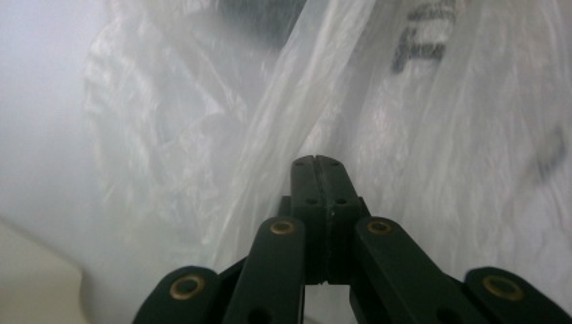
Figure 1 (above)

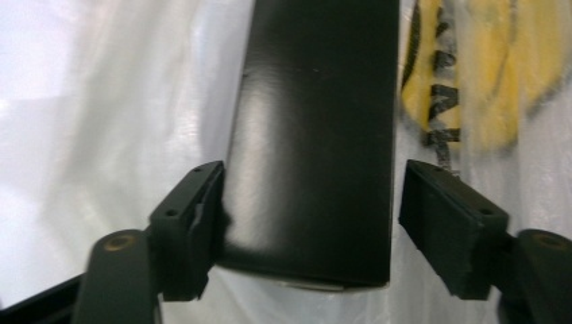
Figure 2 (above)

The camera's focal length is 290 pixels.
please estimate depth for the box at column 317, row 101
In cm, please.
Roughly 7.6 centimeters.
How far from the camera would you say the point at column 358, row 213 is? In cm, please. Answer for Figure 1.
Its depth is about 7.9 centimeters.
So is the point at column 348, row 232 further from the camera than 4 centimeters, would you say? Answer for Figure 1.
Yes.
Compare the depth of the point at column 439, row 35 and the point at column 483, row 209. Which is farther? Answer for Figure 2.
The point at column 439, row 35 is more distant.
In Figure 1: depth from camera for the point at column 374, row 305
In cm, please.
Maybe 6.8 centimeters.
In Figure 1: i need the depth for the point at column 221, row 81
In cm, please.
Approximately 13.5 centimeters.
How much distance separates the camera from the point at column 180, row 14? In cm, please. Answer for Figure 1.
I'd say 13.1 centimeters.
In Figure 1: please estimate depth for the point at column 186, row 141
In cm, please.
It's roughly 12.5 centimeters from the lens.
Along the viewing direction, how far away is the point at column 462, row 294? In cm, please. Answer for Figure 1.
It's roughly 5.1 centimeters from the lens.
